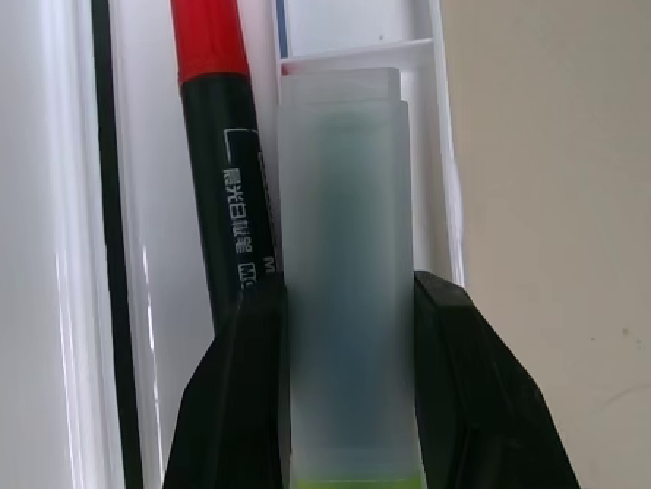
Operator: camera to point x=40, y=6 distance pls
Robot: Looks like 5.5in.
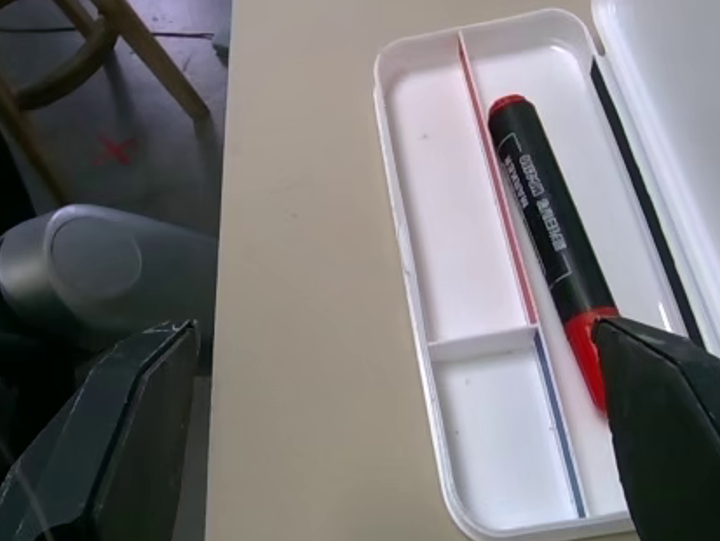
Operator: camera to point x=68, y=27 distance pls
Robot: Looks like 58.5in.
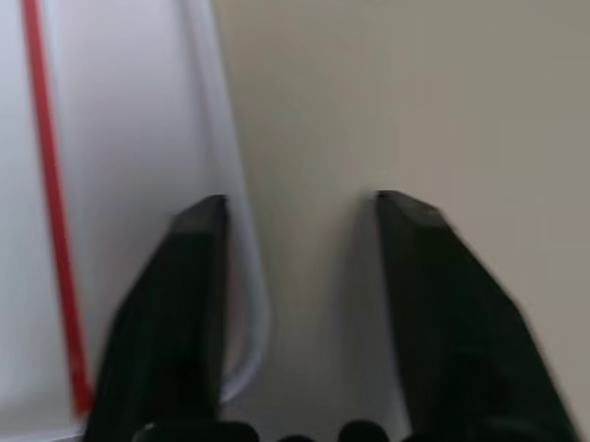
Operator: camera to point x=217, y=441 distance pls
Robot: Looks like 2.5in.
